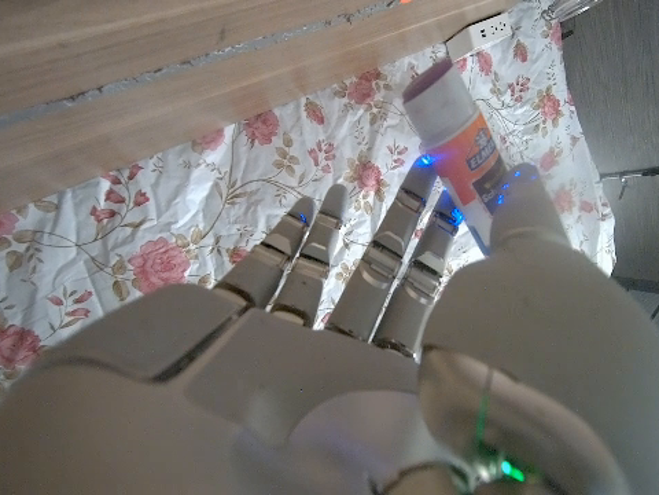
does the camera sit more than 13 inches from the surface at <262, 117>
yes

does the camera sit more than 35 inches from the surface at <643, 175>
yes

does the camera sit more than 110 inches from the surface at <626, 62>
no

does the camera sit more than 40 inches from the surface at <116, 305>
no

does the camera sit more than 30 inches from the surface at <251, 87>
no

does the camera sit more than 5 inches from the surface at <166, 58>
yes

